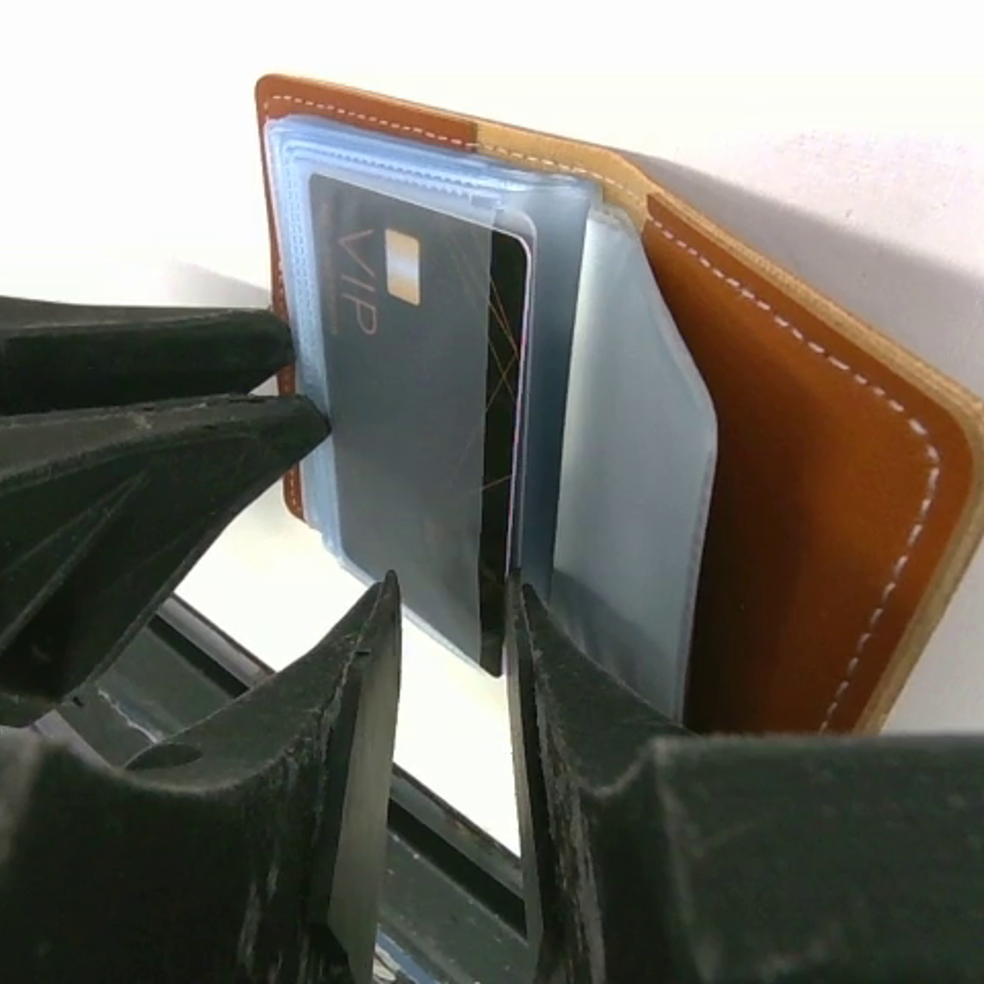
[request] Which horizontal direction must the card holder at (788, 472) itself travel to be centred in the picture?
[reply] Left
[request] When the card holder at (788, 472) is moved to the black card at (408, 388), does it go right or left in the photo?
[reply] Left
